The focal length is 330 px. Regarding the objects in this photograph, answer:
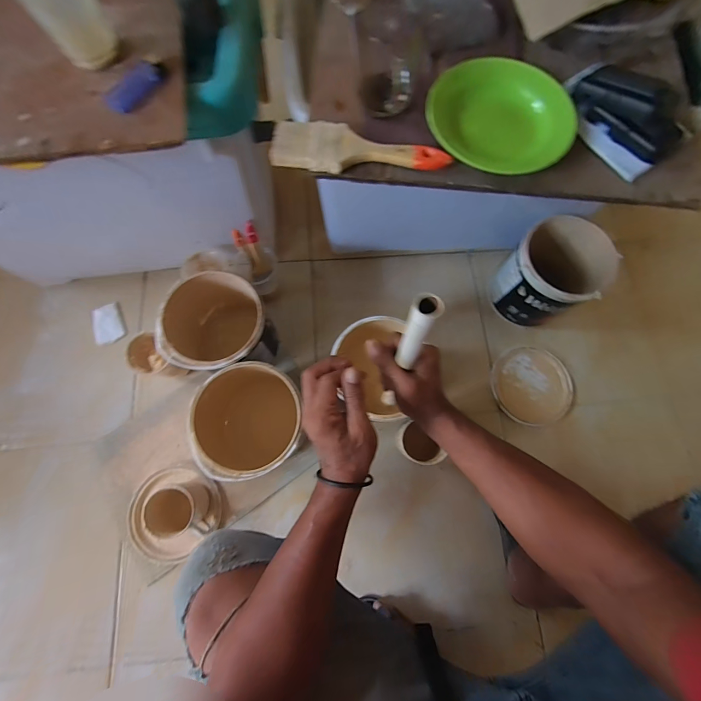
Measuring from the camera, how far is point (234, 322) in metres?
0.778

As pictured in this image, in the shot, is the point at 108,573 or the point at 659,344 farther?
the point at 659,344

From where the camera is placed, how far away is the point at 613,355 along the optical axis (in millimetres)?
795

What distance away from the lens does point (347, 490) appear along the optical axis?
0.369m

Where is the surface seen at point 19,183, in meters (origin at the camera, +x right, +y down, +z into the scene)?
(-0.652, -0.329, 0.655)

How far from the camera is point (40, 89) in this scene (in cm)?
38.2

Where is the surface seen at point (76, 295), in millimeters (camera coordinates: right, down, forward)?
(-652, -131, 792)

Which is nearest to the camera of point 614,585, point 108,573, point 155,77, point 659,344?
point 614,585

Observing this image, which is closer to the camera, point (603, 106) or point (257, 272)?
point (603, 106)

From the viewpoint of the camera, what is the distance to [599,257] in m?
0.654

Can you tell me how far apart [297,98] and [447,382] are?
2.001 ft

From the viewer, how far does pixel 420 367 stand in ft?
1.286

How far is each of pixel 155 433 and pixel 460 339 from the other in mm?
708

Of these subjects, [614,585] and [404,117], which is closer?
[614,585]

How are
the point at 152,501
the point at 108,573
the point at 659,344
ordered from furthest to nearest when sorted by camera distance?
1. the point at 659,344
2. the point at 108,573
3. the point at 152,501

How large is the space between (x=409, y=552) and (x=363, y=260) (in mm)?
667

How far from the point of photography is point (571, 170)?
1.346 ft

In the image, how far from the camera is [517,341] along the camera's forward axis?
79.0 cm

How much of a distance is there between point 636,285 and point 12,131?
1.185m

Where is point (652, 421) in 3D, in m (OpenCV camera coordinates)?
(0.682, 0.160, 0.751)

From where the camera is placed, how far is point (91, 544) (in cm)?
67.8

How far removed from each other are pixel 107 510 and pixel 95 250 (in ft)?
1.999

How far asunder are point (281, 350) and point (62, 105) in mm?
499
